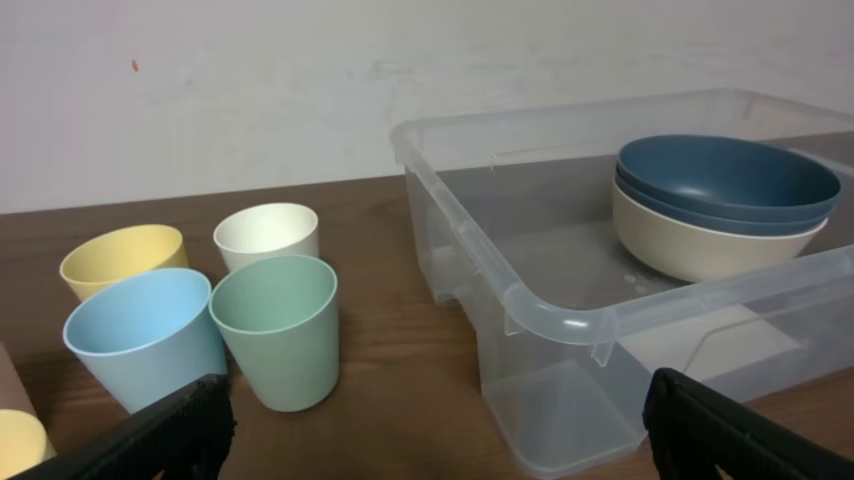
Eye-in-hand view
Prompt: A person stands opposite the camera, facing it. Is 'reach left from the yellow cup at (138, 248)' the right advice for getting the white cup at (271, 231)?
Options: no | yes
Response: yes

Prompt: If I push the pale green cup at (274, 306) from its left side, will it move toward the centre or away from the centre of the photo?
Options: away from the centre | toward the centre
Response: toward the centre

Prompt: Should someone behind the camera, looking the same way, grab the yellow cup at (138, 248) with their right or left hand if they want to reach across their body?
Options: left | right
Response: right

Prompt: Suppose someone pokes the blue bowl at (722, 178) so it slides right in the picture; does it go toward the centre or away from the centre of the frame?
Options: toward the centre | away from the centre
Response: away from the centre

